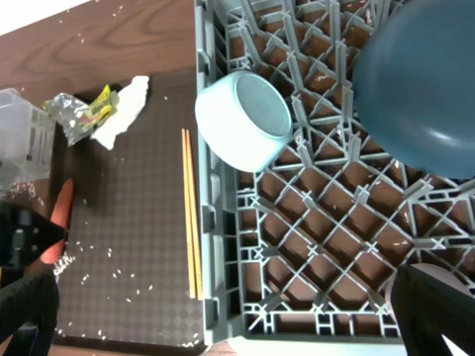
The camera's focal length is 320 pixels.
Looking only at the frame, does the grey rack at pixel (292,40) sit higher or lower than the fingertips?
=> higher
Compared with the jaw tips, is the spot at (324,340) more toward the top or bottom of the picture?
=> bottom
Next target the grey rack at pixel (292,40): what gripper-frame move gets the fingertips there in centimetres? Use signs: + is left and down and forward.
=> (-7.8, -6.0, 36.8)
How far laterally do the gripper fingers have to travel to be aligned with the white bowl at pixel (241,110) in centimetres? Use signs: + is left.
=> -1.2
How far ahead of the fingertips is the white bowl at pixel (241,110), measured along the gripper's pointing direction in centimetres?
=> 25.1
